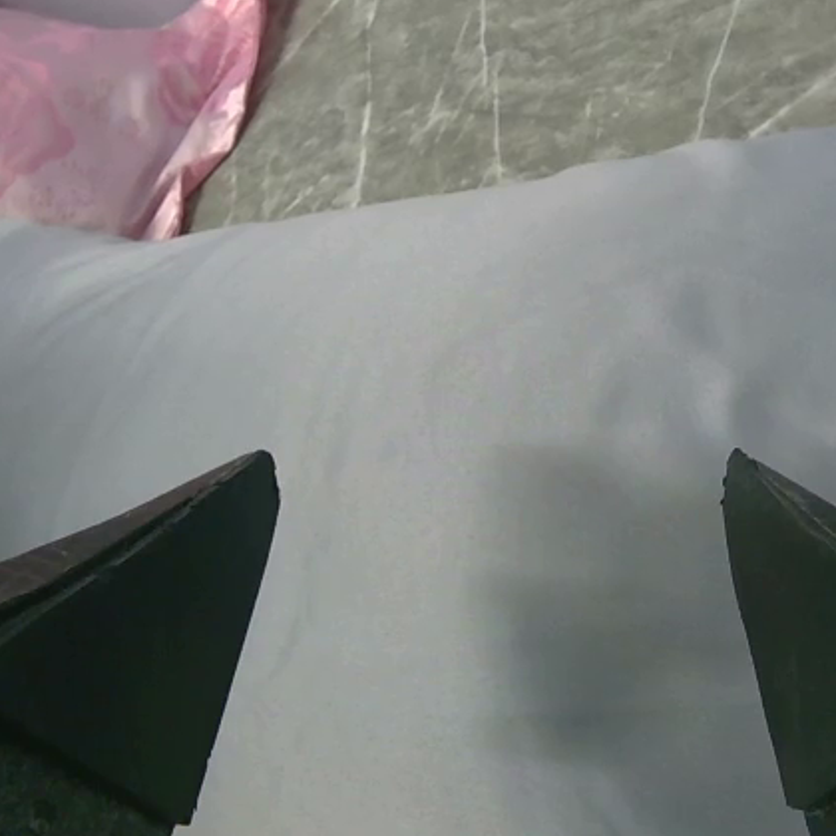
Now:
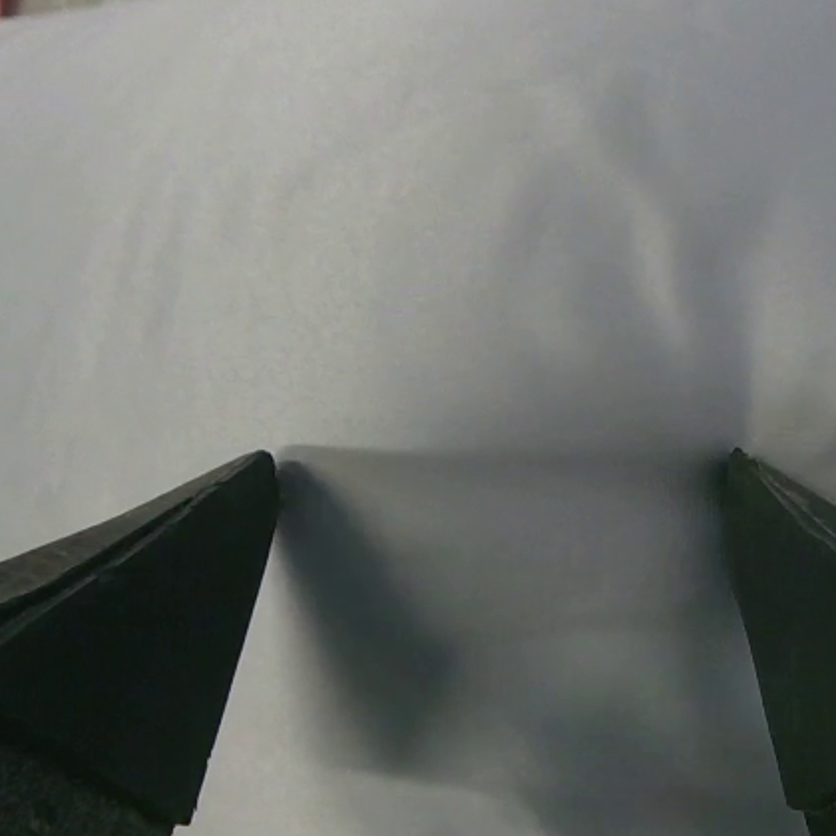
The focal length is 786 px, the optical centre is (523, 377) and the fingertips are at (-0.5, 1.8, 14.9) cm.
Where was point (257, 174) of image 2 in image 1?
[413, 352]
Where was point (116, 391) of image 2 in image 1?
[300, 514]
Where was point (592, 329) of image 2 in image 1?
[670, 470]
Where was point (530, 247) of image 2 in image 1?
[621, 407]
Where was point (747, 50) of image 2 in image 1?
[787, 258]
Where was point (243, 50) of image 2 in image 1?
[403, 259]
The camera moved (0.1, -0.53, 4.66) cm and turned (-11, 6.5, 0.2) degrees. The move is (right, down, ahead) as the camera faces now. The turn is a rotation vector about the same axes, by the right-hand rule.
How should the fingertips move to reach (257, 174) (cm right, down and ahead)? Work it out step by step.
Same point in image 1: (413, 352)
Lens distortion: small
Corrected for the turn = (413, 352) rotated by (11, -6.5, -0.2) degrees = (316, 196)
Parallax in x = 316 - 257 = 59 px
Pixels from centre = 316 - 523 = -207 px
Depth = (focal length * move right - pixels from centre * move ahead) / parallax = (786 * 0.1 - (-207) * 4.66) / 59 = (78.6 - (-964.62)) / 59 = 1043.22 / 59 = 17.7 cm
Right of the camera = (x - centre x) * depth / focal length = (257 - 523) * 17.7 / 786 = -6.0 cm
Down from the camera = (y - centre y) * depth / focal length = (174 - 377) * 17.7 / 786 = -4.6 cm
Offset = (right, down, depth) - fingertips = (-6.0, -4.6, 17.7) - (-0.5, 1.8, 14.9) = (-5.5, -6.4, 2.8) cm
Would the fingertips close on that exact spot? no
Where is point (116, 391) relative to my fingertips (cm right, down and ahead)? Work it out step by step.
Same point in image 1: (300, 514)
Lens distortion: small
Corrected for the turn = (300, 514) rotated by (11, -6.5, -0.2) degrees = (204, 365)
Parallax in x = 204 - 116 = 88 px
Pixels from centre = 204 - 523 = -319 px
Depth = (focal length * move right - pixels from centre * move ahead) / parallax = (786 * 0.1 - (-319) * 4.66) / 88 = (78.6 - (-1486.54)) / 88 = 1565.14 / 88 = 17.8 cm
Right of the camera = (x - centre x) * depth / focal length = (116 - 523) * 17.8 / 786 = -9.2 cm
Down from the camera = (y - centre y) * depth / focal length = (391 - 377) * 17.8 / 786 = 0.3 cm
Offset = (right, down, depth) - fingertips = (-9.2, 0.3, 17.8) - (-0.5, 1.8, 14.9) = (-8.7, -1.5, 2.9) cm
Would the fingertips close on that exact spot? no
